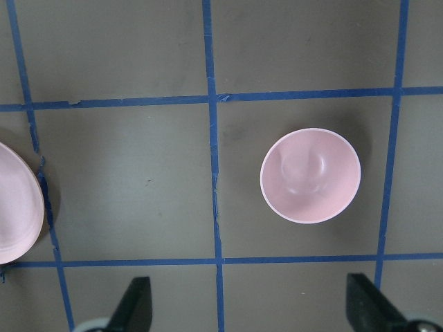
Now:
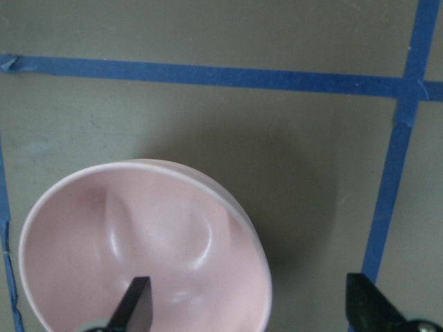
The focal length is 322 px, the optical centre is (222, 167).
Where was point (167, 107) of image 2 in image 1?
[297, 109]
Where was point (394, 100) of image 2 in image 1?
[391, 96]
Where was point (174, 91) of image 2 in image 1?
[301, 102]
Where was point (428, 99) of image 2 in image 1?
[404, 94]
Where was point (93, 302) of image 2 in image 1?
[275, 197]
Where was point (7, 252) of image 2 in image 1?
[215, 190]
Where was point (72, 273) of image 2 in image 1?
[267, 185]
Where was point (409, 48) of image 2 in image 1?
[395, 75]
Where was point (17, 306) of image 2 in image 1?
[217, 220]
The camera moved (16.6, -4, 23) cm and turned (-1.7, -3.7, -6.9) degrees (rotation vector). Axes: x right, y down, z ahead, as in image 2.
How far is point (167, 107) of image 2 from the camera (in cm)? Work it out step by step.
In image 1: (297, 109)
Lens distortion: small
Without the rotation = (297, 109) rotated by (1.7, 3.7, 6.9) degrees = (327, 109)
Parallax in x = 327 - 167 = 160 px
Pixels from centre = 327 - 222 = 105 px
Depth = (focal length × move right - pixels from centre × move ahead) / parallax = (322 × 16.6 - 105 × 23) / 160 = (5345.2 - 2415) / 160 = 2930.2 / 160 = 18.3 cm
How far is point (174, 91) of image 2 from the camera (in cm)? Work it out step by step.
In image 1: (301, 102)
Lens distortion: small
Without the rotation = (301, 102) rotated by (1.7, 3.7, 6.9) degrees = (332, 102)
Parallax in x = 332 - 174 = 158 px
Pixels from centre = 332 - 222 = 110 px
Depth = (focal length × move right - pixels from centre × move ahead) / parallax = (322 × 16.6 - 110 × 23) / 158 = (5345.2 - 2530) / 158 = 2815.2 / 158 = 17.8 cm
